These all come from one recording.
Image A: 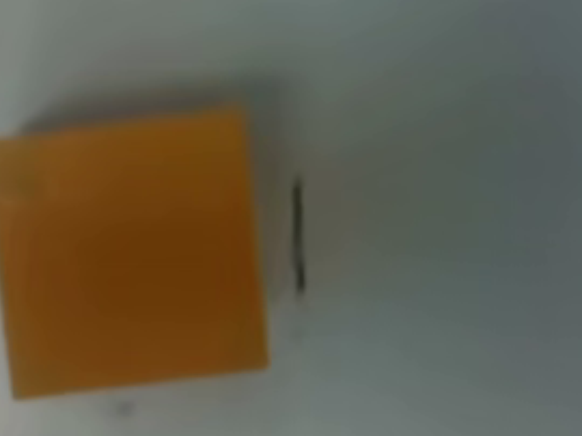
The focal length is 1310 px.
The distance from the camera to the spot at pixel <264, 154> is 24.1 centimeters.
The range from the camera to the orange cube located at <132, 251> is 19.7 centimeters.
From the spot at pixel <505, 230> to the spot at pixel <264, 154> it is 4.6 centimeters.
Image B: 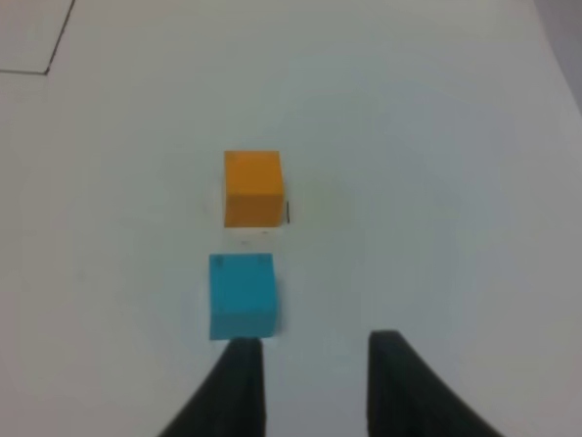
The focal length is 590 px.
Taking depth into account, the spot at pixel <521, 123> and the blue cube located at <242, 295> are 33.7 centimeters apart.
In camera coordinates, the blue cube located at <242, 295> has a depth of 36.3 centimeters.
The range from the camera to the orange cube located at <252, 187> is 41.0 centimeters.
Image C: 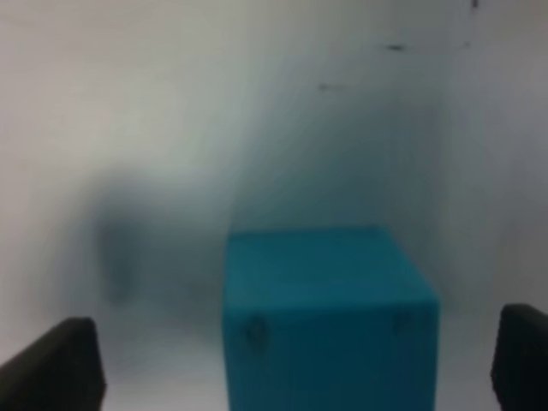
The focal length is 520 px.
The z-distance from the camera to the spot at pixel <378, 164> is 13.6 centimeters.
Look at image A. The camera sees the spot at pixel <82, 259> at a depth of 19.6 centimeters.
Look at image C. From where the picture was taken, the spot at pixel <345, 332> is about 10.0 centimeters away.
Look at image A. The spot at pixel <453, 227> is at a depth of 24.4 centimeters.
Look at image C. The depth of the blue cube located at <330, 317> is 9.9 centimeters.
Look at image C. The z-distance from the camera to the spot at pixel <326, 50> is 12.6 centimeters.
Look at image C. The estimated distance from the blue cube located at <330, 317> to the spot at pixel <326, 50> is 6.5 centimeters.
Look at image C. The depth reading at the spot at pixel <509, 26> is 12.8 centimeters.
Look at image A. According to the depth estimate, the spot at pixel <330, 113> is 24.2 centimeters from the camera.
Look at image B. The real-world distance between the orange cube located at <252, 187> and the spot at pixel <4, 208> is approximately 17.8 centimeters.
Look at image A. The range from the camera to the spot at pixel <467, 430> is 24.7 centimeters.
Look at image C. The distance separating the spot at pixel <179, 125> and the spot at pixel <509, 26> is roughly 8.4 centimeters.
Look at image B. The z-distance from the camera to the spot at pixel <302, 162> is 49.0 centimeters.
